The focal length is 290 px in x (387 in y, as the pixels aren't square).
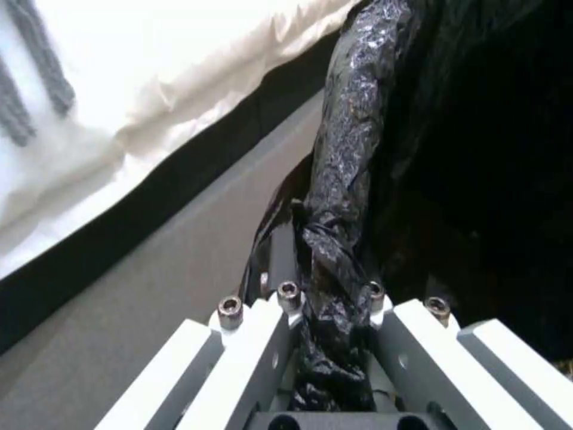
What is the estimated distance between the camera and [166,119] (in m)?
0.351

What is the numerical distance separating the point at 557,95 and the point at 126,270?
17.63 inches

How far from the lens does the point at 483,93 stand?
0.523 ft

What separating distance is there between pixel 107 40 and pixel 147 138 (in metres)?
0.084

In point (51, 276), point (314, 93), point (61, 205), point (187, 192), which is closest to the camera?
point (61, 205)

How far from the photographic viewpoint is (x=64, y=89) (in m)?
0.228

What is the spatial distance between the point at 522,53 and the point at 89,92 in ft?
0.997

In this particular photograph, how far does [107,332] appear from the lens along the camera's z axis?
39.5 centimetres

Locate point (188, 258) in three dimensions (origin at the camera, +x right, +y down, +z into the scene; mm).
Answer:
(-163, 50, 477)

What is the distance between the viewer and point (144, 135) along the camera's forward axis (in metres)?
0.318

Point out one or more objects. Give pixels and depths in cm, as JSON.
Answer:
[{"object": "bed", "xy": [120, 90], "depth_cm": 27.3}]

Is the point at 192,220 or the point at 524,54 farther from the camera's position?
the point at 192,220

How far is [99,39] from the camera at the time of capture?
0.824 ft

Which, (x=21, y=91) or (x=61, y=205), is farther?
(x=61, y=205)

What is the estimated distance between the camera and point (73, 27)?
233 mm

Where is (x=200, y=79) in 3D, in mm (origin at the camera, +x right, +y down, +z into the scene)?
(-114, -133, 376)

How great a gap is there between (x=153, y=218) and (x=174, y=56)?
172mm

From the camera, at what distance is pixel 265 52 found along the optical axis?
493 millimetres
